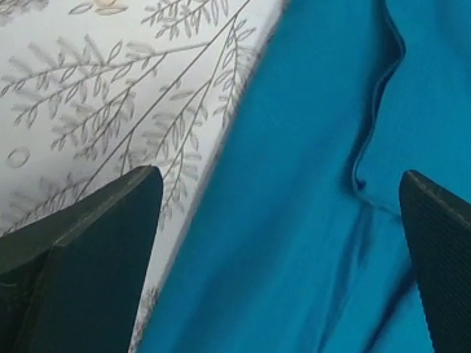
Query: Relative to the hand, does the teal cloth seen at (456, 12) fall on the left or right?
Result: right
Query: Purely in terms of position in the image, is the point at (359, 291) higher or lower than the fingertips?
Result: lower
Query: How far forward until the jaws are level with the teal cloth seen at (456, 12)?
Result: 12.1 centimetres
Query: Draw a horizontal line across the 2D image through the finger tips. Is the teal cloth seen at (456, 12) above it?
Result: yes
